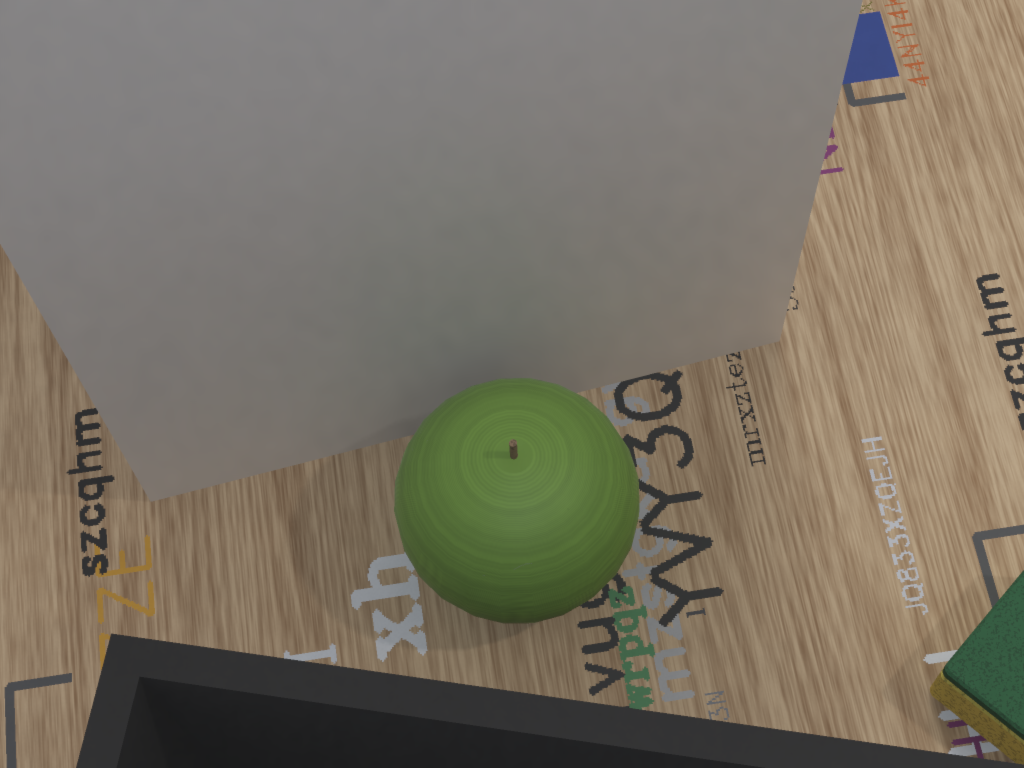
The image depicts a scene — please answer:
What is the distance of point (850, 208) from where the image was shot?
0.68 metres

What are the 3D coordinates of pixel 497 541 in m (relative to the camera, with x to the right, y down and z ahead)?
(-0.005, 0.050, 0.548)

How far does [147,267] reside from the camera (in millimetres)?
492

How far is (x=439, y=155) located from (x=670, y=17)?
0.246 feet

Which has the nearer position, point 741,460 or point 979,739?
point 979,739

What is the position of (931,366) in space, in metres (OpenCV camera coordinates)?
(0.156, -0.006, 0.645)

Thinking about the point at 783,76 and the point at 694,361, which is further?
the point at 694,361

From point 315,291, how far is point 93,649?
0.551ft

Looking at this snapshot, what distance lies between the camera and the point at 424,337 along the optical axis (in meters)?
0.57

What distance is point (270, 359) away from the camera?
56.0cm

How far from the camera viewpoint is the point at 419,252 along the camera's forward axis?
0.53 m

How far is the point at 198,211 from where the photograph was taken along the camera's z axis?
474 millimetres

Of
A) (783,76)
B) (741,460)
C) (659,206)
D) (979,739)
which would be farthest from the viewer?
(741,460)

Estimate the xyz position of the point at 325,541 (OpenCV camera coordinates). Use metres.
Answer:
(-0.067, 0.056, 0.622)

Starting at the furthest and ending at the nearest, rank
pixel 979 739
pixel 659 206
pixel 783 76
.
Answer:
pixel 979 739
pixel 659 206
pixel 783 76

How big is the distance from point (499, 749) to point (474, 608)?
0.18 meters

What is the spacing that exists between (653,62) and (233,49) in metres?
0.12

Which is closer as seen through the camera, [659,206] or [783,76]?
[783,76]

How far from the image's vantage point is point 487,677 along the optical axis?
1.966 feet

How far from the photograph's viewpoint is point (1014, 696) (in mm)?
562

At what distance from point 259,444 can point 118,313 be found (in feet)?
0.37

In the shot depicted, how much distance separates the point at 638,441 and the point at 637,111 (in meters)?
0.18

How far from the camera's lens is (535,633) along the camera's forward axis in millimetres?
606
